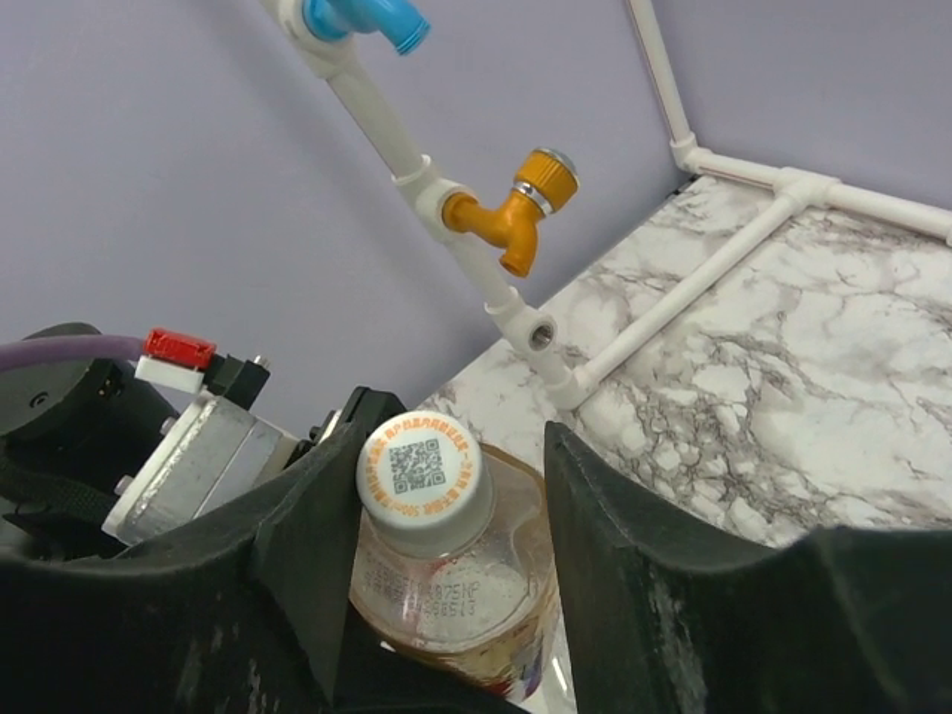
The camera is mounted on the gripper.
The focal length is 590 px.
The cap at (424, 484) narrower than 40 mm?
yes
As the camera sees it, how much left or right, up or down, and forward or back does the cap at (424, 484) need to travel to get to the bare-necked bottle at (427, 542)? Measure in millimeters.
1 mm to the right, 13 mm down and 1 mm forward
